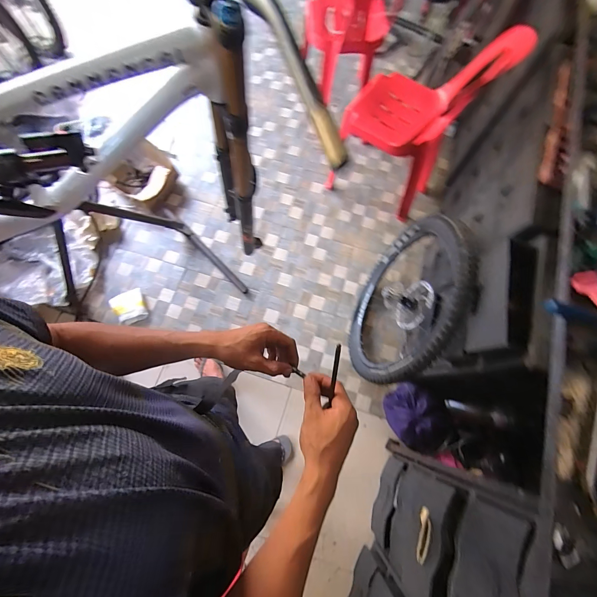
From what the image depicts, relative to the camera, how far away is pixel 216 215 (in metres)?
1.66

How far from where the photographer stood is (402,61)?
2004 mm

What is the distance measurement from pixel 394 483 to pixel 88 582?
1.20m

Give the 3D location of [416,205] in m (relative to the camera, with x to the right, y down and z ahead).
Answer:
(0.648, -0.507, 1.746)

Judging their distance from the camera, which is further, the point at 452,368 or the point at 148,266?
the point at 148,266

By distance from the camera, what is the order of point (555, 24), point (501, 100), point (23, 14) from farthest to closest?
point (23, 14), point (501, 100), point (555, 24)

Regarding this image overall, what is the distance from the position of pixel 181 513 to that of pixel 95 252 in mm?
1625

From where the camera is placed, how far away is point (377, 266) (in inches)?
59.63

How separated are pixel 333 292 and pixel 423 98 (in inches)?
38.20

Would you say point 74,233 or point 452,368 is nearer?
point 452,368

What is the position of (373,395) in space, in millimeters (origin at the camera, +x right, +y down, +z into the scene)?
(332, 445, 1366)

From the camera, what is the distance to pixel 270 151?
5.851 feet

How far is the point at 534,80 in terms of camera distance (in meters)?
1.16

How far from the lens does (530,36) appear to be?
3.457 feet

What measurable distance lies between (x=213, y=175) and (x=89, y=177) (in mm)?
1070

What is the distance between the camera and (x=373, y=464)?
1299mm

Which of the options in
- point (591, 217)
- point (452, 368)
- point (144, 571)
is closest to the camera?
point (144, 571)

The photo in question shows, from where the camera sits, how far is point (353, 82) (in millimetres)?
2031

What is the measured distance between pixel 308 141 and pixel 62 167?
4.658ft

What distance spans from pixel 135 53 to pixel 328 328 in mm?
1190

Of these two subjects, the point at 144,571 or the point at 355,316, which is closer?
the point at 144,571

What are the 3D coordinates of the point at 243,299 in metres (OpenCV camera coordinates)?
(-0.277, 0.012, 1.487)

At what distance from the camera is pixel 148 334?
1.454 feet
